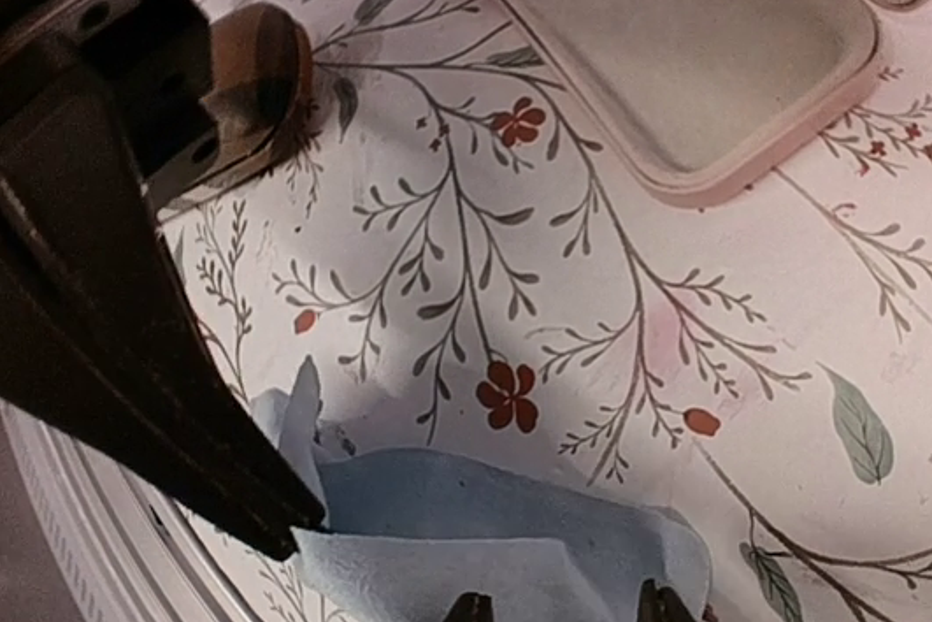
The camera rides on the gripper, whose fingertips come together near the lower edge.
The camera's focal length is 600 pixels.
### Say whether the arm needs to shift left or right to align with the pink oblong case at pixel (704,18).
right

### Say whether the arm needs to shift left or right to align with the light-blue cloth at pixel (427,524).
left

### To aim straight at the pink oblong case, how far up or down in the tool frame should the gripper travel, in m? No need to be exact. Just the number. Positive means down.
-0.10

